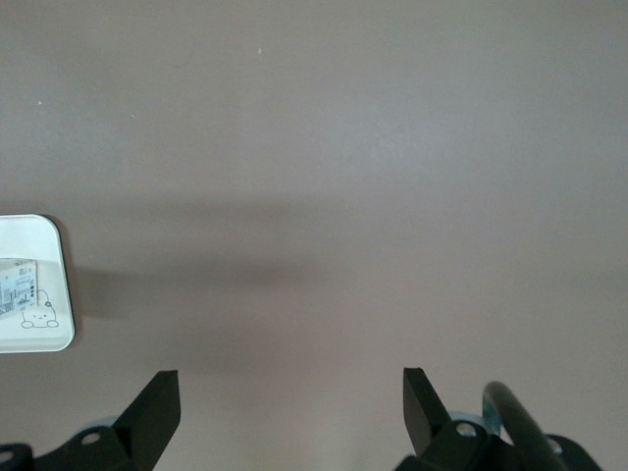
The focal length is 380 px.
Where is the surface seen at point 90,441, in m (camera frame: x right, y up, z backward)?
(-0.061, -0.055, -0.102)

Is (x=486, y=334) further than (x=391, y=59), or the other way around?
(x=486, y=334)

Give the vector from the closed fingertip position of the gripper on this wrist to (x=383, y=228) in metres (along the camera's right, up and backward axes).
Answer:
(0.110, 0.073, -0.400)

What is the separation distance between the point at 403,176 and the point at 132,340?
0.497m

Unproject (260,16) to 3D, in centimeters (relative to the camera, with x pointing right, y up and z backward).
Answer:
(-7.7, 30.3, -51.6)

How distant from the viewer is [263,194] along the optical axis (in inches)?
22.05

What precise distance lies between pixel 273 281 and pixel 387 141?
267 mm

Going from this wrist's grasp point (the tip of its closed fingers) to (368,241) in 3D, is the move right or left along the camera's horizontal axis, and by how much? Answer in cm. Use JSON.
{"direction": "right", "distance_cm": 8.8}

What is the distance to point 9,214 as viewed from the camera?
22.67 inches

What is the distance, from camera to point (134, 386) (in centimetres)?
62.3

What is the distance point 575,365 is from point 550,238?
21.2 centimetres

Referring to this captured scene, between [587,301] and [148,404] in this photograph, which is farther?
[587,301]

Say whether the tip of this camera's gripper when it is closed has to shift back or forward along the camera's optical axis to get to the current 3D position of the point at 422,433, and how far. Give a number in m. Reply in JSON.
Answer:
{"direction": "back", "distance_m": 0.041}

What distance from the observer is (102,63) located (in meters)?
0.533

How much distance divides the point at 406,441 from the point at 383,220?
14.72 inches

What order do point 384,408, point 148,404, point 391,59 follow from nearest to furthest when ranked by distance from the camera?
point 148,404 < point 391,59 < point 384,408

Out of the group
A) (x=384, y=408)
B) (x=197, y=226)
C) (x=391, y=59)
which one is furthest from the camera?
(x=384, y=408)

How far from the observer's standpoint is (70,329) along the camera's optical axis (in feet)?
1.970

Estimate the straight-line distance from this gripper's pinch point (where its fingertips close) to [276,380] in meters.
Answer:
0.484

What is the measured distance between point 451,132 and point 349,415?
0.470 metres

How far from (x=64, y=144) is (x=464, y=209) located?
597mm

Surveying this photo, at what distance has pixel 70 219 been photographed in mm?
575

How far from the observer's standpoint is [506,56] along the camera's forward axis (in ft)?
1.692

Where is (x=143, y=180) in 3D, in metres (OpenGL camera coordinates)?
(-0.256, 0.085, -0.561)

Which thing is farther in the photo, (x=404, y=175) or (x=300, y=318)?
(x=300, y=318)

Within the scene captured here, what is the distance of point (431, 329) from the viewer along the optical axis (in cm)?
59.0

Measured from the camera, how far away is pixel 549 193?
1.795 feet
